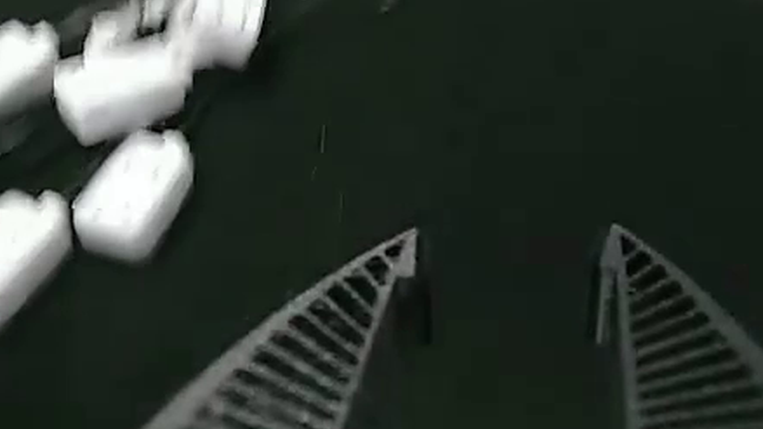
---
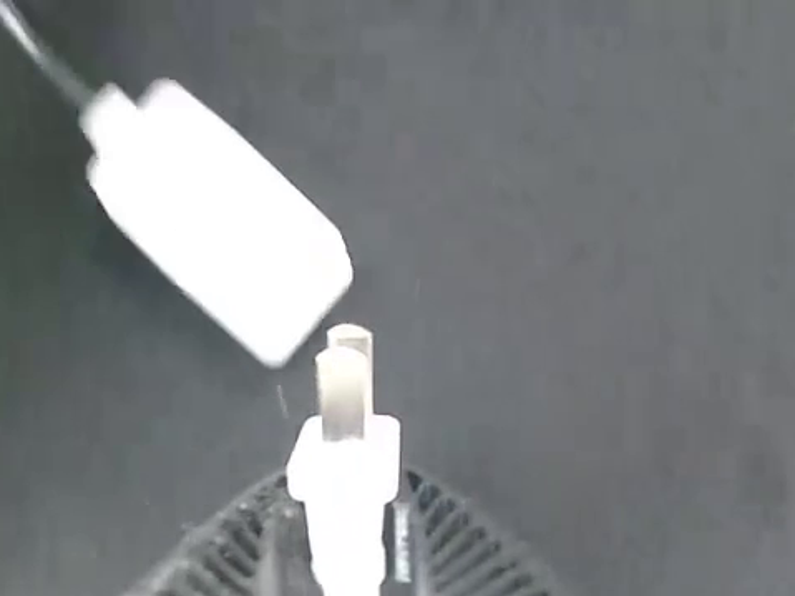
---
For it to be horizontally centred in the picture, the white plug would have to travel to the right.
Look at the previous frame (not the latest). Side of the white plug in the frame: left.
